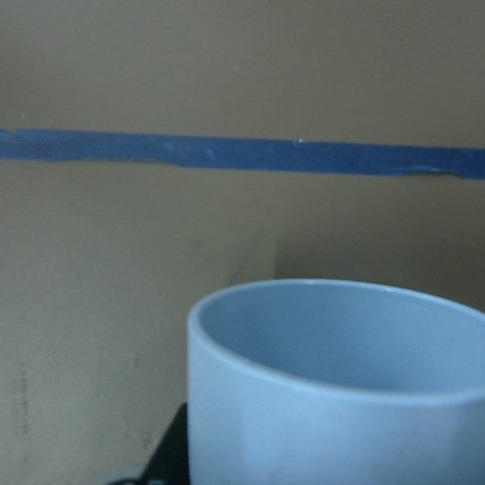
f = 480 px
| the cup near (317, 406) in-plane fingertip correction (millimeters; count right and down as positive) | (-11, -33) |
